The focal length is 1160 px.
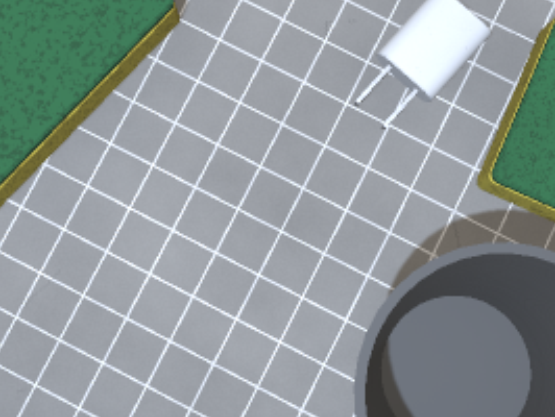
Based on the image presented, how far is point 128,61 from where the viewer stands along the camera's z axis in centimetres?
40.0

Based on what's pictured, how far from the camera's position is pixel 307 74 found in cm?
41.8

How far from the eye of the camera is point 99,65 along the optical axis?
38.7 centimetres

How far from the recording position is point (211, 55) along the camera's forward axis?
41.8cm
